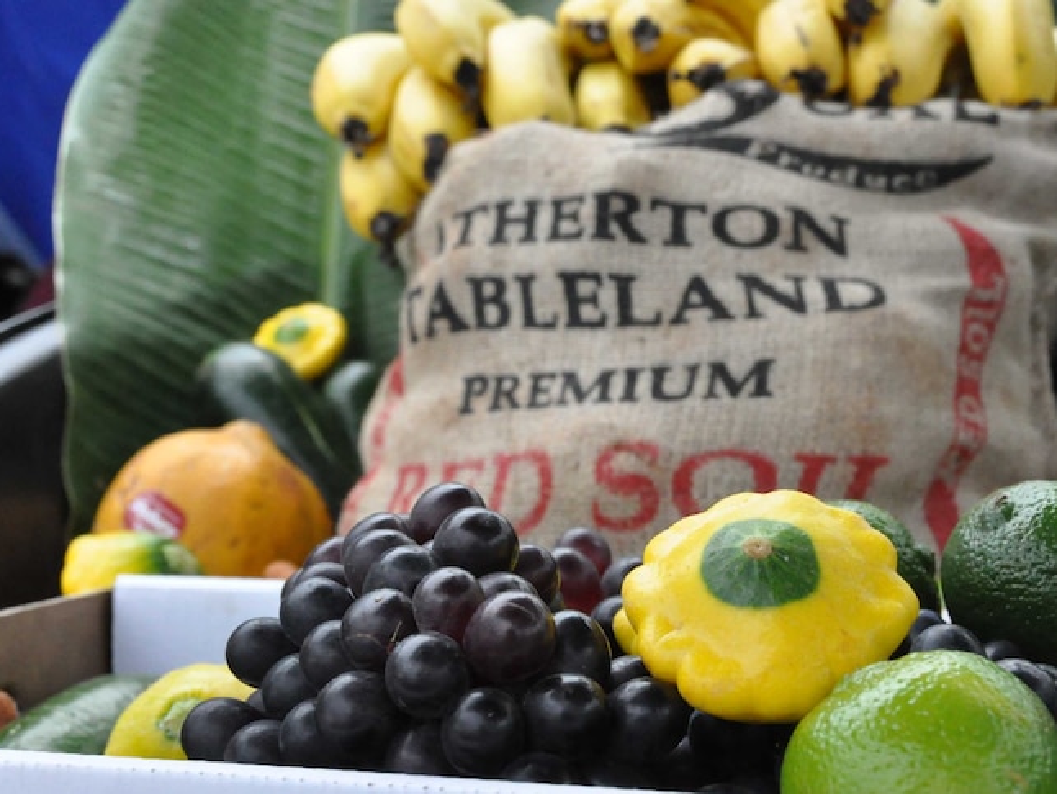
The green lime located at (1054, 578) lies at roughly 57.4 cm from the camera.
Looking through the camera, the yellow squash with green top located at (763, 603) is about 53.8 cm away.
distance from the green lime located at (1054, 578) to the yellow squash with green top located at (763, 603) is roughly 9.1 cm
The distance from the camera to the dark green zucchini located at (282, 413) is 109.9 cm.
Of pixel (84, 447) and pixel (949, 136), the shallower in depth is pixel (949, 136).
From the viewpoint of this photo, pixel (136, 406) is 115.0 cm away.
